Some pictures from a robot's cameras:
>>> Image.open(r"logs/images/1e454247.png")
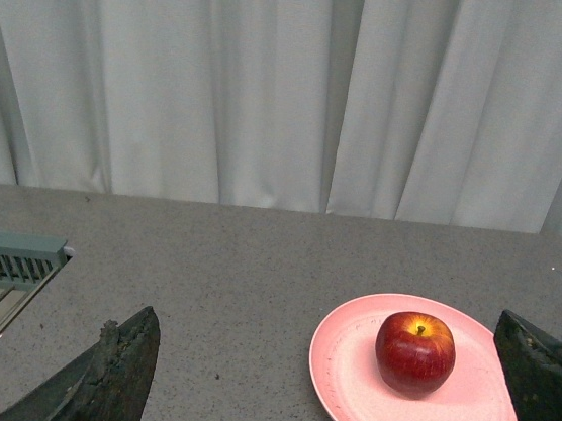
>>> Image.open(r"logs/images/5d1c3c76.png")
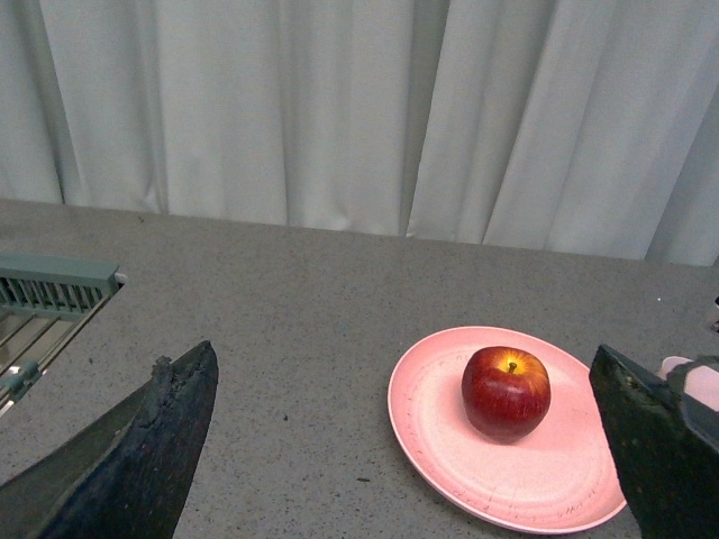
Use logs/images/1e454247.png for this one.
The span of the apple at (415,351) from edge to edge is seventy-four millimetres.
